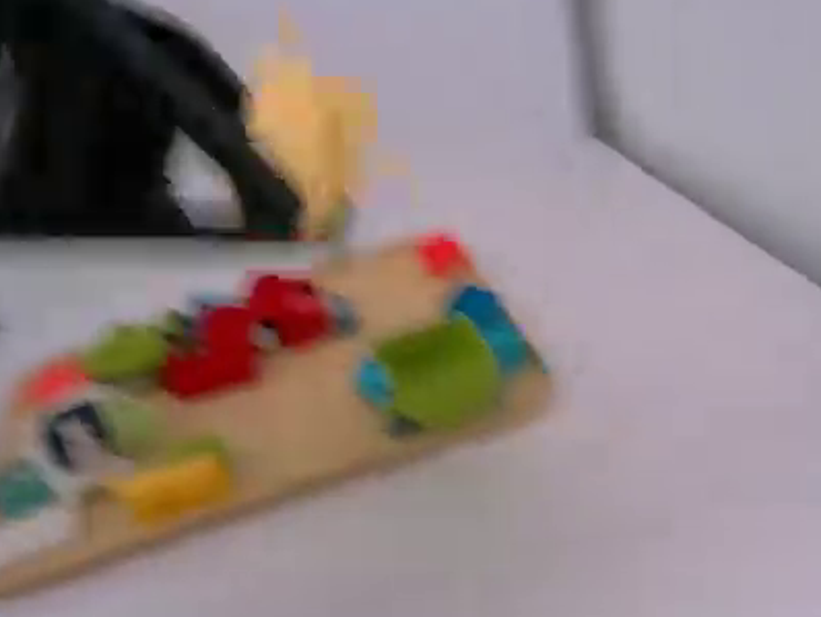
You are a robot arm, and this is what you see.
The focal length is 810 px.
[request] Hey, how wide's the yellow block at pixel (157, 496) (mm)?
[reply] 29
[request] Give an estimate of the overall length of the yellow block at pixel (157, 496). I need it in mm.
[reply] 62
